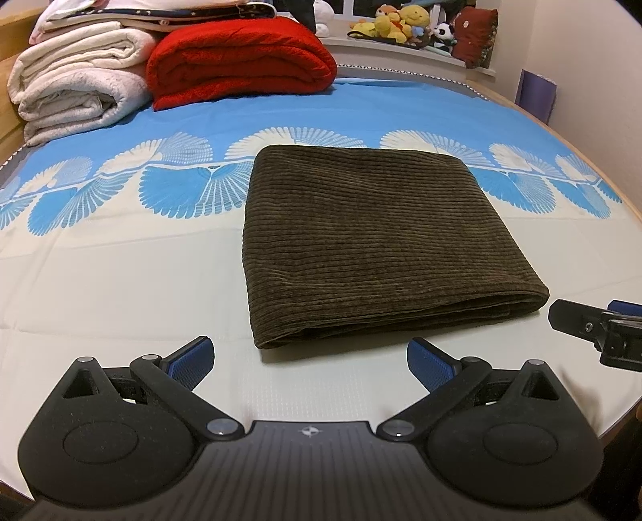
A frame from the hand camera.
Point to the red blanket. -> (237, 60)
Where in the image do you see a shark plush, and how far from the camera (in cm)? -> I can't find the shark plush in this picture.
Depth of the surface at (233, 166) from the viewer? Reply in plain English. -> From where the picture was taken, the surface at (233, 166) is about 50.6 cm away.
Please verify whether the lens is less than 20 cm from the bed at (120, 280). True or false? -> False.
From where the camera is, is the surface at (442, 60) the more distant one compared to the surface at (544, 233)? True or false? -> True.
